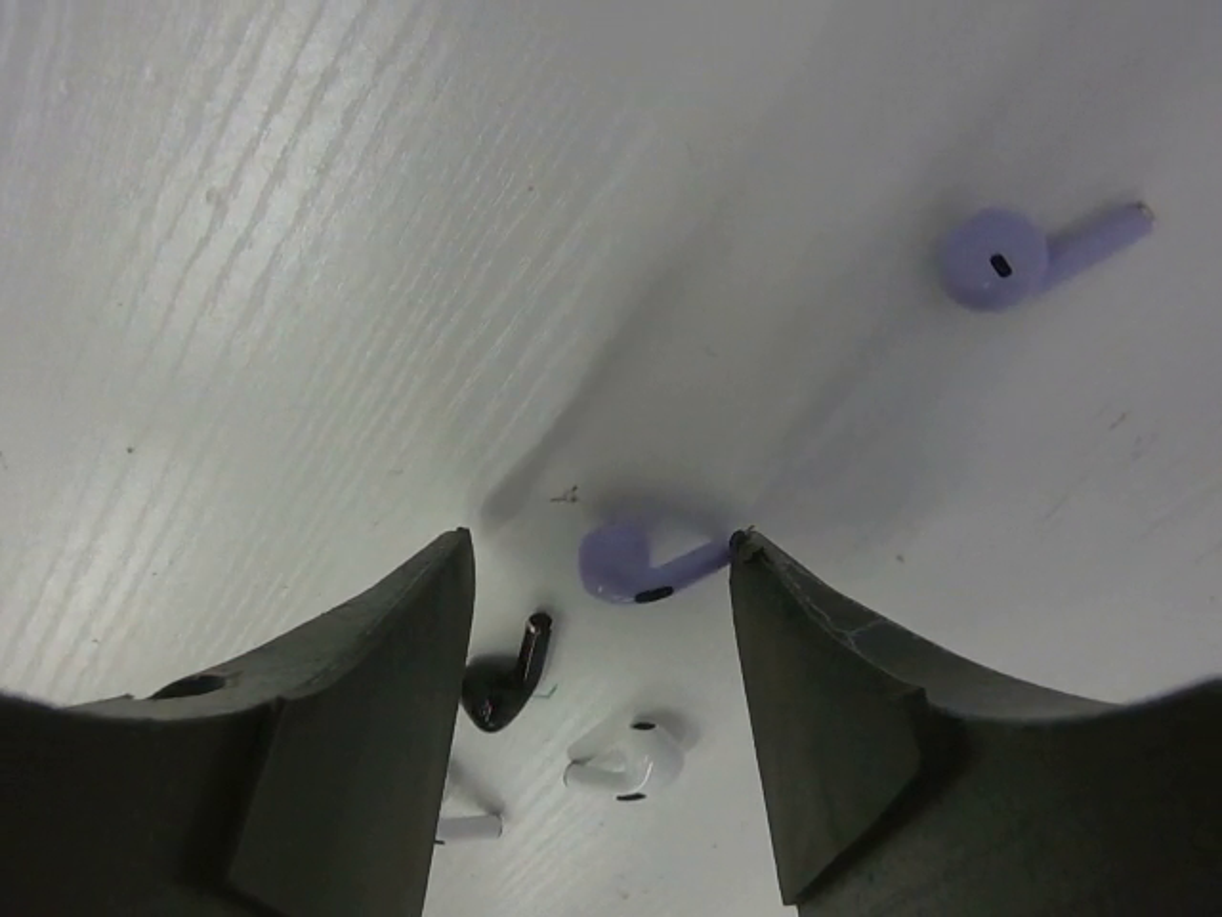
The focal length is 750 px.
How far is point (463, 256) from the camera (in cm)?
13.0
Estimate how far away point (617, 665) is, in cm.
17.4
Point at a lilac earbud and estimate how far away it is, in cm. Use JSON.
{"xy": [999, 262], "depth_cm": 12.0}
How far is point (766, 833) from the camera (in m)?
0.202
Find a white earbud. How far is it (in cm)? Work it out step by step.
Location: (642, 759)
Edges: (609, 744), (644, 797)
Size in the image = sqrt((644 - 609)**2 + (797 - 744)**2) = 64 px
Real size ~ 1.6 cm
Depth = focal length * real size / size in the image = 750 * 1.6 / 64 = 18.8 cm
